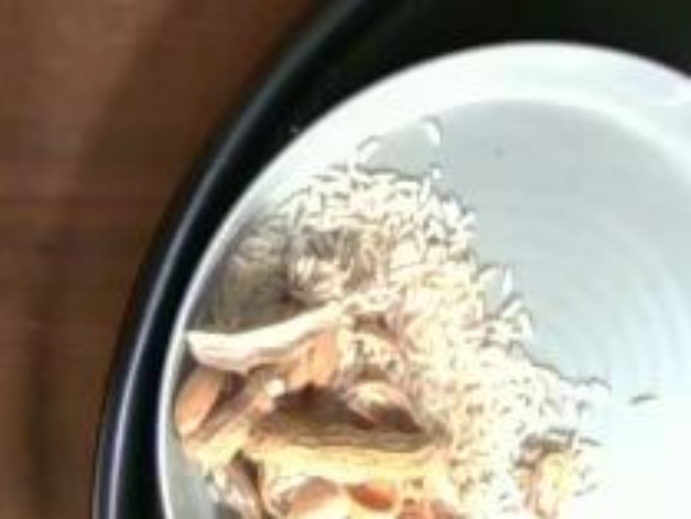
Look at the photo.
Point column 285, row 196 closer than 10 cm to the lens? Answer yes or no. No
i need the depth for point column 11, row 338 About 26.1 cm from the camera.
What's the distance from my viewpoint to point column 613, row 319? Around 29.3 cm.
Along the viewing direction, how far away is point column 305, row 457? 25.3 cm or so.
